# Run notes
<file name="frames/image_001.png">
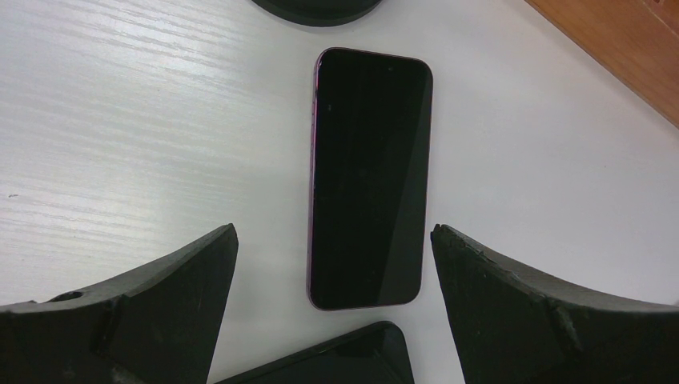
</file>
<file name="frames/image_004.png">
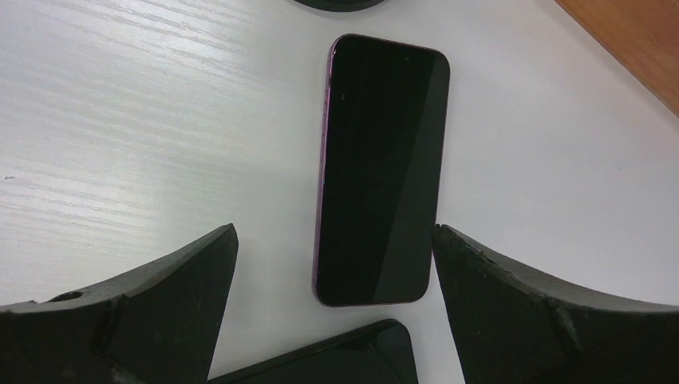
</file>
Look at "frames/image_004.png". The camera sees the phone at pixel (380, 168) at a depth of 19.1cm.
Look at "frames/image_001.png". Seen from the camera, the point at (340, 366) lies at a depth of 20.1cm.
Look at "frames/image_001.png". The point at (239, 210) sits 18.5cm from the camera.
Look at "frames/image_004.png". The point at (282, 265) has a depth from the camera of 18.6cm.
